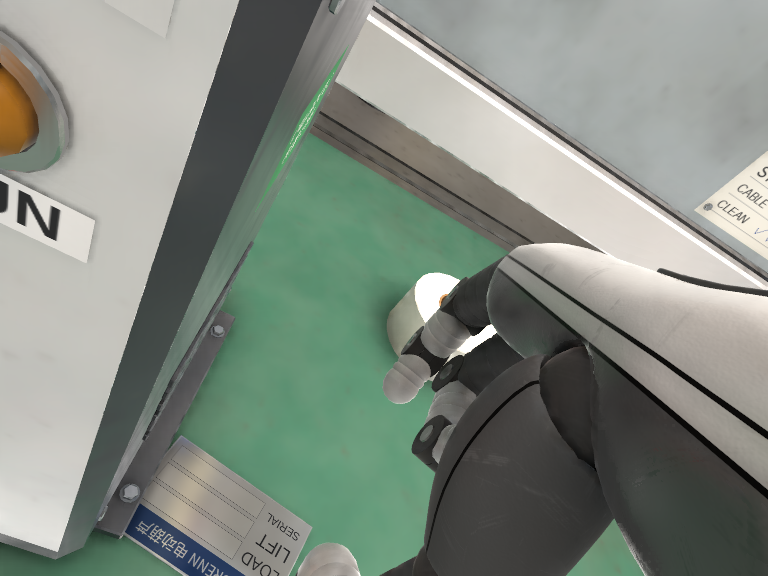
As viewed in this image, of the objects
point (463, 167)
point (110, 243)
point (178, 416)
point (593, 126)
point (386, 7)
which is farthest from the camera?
point (463, 167)

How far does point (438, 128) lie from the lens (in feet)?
1.887

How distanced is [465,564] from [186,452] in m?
0.257

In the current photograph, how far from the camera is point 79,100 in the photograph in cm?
7.3

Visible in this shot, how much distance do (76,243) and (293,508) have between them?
0.267m

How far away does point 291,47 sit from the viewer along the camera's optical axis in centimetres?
7.1

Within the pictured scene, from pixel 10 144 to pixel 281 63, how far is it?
42 millimetres

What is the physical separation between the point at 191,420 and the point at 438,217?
0.411 meters

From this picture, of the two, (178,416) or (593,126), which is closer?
(178,416)

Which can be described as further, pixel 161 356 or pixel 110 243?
pixel 161 356

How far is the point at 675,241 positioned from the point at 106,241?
682 millimetres

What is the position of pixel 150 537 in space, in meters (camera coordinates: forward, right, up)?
(0.265, -0.124, -0.133)

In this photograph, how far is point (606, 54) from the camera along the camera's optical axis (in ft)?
1.687

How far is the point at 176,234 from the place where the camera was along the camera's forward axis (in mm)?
91

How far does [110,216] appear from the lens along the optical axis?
87 millimetres

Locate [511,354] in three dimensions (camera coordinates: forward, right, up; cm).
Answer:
(15.2, 3.9, -2.0)

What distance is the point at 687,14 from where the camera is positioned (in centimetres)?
48.1

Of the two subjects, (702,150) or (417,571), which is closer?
(417,571)

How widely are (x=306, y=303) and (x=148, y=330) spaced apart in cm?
31.6

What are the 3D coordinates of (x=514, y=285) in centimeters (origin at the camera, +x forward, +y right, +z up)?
(11.6, 3.0, 0.1)

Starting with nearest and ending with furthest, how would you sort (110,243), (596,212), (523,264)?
(110,243)
(523,264)
(596,212)

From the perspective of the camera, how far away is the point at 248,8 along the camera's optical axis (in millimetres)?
63

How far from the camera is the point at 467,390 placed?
0.163m
